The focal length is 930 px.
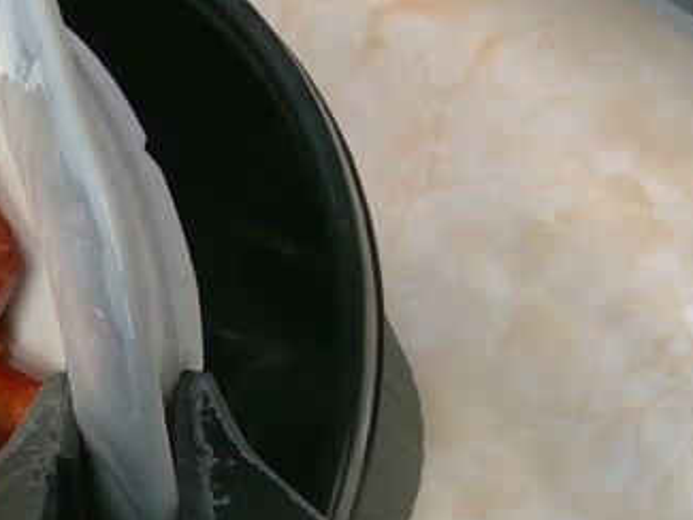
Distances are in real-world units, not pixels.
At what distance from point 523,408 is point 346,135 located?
16.3 cm

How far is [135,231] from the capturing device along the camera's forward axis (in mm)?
118

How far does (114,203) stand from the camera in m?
0.113

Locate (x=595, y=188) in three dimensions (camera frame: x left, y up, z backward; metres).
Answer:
(-0.111, 0.033, -0.454)

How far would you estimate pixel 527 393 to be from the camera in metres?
0.435

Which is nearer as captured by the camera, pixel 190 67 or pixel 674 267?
pixel 190 67

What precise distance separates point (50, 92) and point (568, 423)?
1.165 feet

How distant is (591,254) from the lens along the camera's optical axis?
1.464 feet

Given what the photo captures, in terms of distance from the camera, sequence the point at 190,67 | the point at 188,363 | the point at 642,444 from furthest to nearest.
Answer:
the point at 642,444, the point at 190,67, the point at 188,363

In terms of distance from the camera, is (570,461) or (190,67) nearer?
(190,67)

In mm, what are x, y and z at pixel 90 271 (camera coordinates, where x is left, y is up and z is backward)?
(32, -1, -112)

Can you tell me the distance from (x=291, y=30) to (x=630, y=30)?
0.170m

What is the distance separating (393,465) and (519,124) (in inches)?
6.95

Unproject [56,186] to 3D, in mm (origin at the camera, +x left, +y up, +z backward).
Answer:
(37, 9, -113)

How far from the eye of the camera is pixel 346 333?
18.6 cm

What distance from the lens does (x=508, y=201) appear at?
0.461 metres

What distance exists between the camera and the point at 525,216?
1.502 feet

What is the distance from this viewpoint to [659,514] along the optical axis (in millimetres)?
411

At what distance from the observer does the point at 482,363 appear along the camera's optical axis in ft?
1.453

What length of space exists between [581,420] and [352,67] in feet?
0.693

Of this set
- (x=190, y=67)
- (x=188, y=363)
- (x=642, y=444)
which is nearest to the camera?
(x=188, y=363)

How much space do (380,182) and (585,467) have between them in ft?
0.539

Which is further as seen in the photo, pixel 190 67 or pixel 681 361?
pixel 681 361
